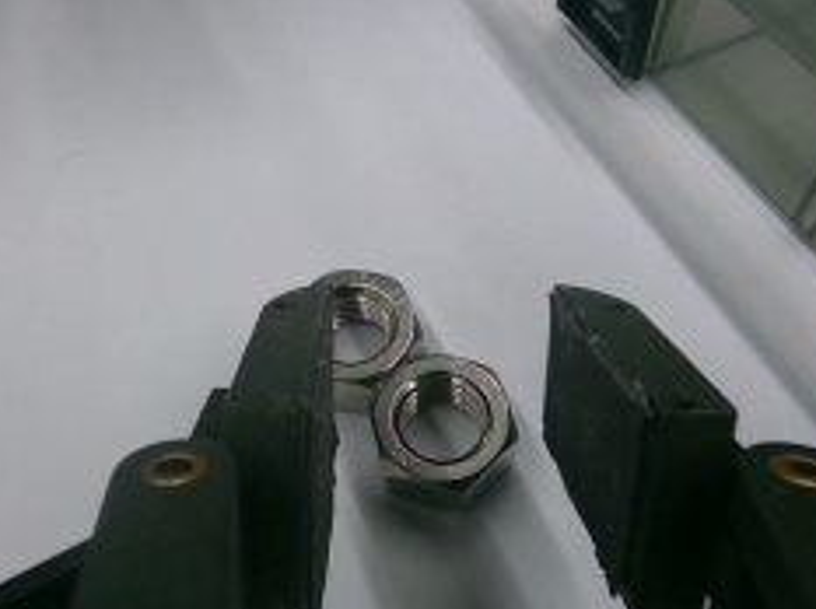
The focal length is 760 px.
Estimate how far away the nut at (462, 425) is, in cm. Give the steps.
Real size: about 1.7 cm
Opposite edges: (378, 447), (511, 414)
Size in pixels = sqrt((511 - 378)^2 + (447 - 414)^2) = 137 px
Distance = focal length * real size / size in pixels = 760 * 1.7 / 137 = 9.4 cm
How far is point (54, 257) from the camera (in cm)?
15.2
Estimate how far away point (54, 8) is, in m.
0.19
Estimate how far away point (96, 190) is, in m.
0.16
